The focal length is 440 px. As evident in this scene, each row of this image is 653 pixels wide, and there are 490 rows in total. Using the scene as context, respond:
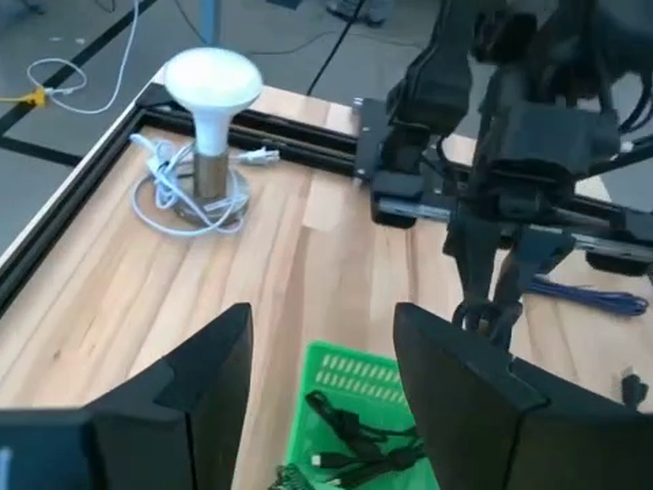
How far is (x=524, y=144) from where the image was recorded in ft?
0.824

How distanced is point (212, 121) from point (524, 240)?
0.982ft

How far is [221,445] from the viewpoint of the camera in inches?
2.91

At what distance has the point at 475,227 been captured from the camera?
0.287 m

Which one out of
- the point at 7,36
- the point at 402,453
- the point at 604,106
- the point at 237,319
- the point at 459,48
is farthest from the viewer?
the point at 7,36

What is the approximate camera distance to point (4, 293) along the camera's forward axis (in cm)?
37.4

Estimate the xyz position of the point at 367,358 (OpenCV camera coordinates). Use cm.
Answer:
(3.4, 9.6, 37.6)

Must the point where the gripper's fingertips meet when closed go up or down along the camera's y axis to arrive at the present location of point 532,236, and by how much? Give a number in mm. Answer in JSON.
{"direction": "up", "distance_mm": 25}

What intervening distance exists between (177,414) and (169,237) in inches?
17.76

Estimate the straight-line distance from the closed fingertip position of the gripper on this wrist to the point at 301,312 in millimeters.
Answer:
351

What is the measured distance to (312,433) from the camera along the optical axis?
37.5 cm

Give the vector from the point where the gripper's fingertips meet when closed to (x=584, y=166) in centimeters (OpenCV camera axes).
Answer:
(14.0, -6.3, 14.2)

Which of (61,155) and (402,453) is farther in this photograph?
(61,155)

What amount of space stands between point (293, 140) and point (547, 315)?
0.396 metres

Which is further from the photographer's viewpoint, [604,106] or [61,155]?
[61,155]

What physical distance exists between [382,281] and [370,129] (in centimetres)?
26.5

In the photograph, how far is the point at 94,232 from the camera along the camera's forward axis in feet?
1.499

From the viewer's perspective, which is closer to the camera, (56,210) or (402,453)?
(402,453)

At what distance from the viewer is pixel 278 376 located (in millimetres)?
402

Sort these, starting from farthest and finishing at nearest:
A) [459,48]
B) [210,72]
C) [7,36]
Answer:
[7,36], [459,48], [210,72]

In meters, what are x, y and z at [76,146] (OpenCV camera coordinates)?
(-1.034, -0.409, 1.731)

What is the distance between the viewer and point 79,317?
0.389m

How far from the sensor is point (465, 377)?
7.5 centimetres

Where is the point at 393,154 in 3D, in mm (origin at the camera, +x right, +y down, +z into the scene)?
(88, -121, 600)

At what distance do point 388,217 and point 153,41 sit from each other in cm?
258.6

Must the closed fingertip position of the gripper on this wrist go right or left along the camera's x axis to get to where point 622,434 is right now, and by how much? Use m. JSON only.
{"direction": "right", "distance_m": 0.029}

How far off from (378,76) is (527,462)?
2.752m
